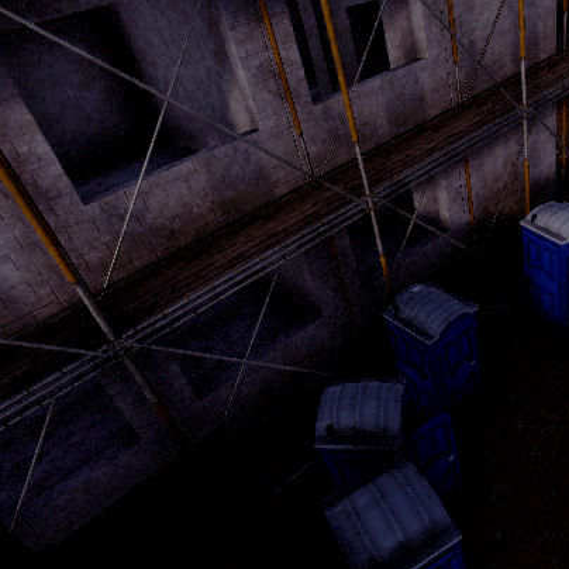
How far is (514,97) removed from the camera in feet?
28.2

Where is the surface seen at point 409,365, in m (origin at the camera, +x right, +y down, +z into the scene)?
(2.24, 1.42, 7.91)

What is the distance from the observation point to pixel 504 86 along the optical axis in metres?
9.39

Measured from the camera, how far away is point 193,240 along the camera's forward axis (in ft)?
24.3

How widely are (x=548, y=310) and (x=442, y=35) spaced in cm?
609

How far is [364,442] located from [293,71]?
5.80 m

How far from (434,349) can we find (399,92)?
16.5 ft

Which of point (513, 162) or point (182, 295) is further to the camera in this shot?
point (513, 162)

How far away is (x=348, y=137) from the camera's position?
8241mm

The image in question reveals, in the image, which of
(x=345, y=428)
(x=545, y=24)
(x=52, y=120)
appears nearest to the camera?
(x=345, y=428)

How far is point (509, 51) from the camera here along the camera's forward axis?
31.8ft

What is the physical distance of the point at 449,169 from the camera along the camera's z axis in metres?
9.94

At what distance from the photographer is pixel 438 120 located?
344 inches

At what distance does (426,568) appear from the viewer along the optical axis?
4.63m

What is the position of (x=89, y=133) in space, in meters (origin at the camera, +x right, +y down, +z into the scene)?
(-5.54, -4.39, 13.33)

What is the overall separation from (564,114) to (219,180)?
9.79 m

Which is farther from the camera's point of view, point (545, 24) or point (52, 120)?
point (52, 120)

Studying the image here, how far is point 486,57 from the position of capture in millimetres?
9373

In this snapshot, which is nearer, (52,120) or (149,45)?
(149,45)

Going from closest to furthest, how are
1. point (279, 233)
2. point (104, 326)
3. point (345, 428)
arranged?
point (104, 326) → point (345, 428) → point (279, 233)

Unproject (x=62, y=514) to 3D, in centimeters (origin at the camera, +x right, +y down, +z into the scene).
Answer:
(-353, 369, 790)

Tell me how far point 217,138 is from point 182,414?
5.99 m

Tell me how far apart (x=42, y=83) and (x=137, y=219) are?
8241mm
